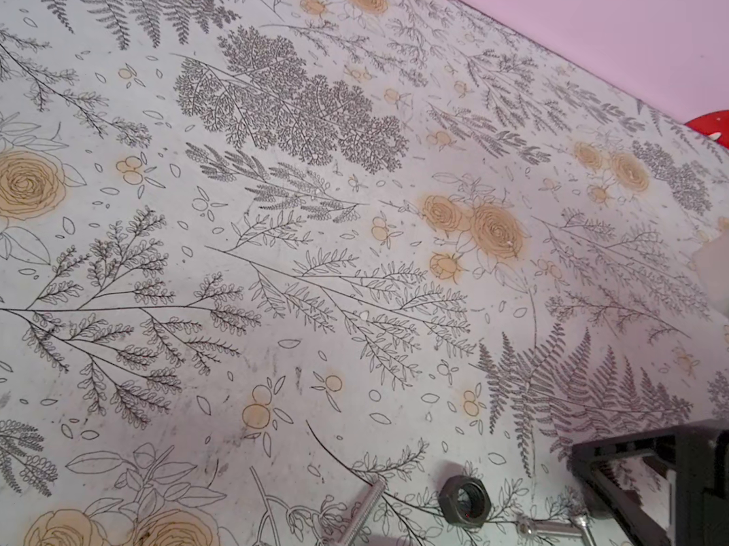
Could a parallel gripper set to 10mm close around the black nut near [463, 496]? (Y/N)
N
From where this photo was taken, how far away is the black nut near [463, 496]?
approx. 223mm
